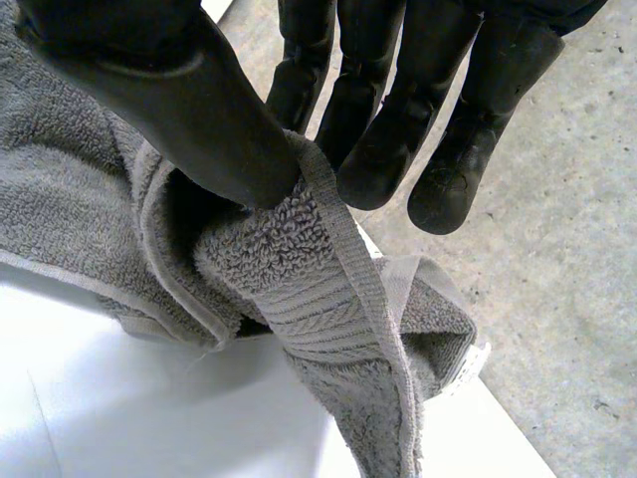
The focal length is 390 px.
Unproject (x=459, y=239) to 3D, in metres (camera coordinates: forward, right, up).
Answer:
(0.598, 0.220, -0.006)

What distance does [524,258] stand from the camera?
55.1 cm

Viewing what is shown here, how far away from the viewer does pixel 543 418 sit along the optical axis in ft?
1.739

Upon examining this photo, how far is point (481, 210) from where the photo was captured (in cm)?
58.4

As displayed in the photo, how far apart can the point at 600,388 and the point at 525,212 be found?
0.246 metres

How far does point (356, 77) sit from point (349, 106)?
0.42 inches

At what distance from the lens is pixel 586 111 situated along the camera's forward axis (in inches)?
20.51

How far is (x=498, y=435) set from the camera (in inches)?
19.34

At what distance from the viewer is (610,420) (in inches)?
19.38

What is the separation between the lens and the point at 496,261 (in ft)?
1.870

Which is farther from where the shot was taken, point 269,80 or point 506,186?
point 269,80

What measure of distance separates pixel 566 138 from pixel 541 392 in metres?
0.349

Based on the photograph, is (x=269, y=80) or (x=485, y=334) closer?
(x=485, y=334)

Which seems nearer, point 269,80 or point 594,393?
point 594,393

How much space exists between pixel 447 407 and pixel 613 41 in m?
0.518

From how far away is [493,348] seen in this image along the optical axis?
0.565 metres

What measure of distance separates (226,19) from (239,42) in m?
0.072

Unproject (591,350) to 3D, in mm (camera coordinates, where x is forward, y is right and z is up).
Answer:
(506, 361, -149)

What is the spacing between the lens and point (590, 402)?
0.504m

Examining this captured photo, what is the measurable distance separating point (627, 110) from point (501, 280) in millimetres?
270

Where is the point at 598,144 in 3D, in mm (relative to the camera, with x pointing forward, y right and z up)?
(512, 374, 120)
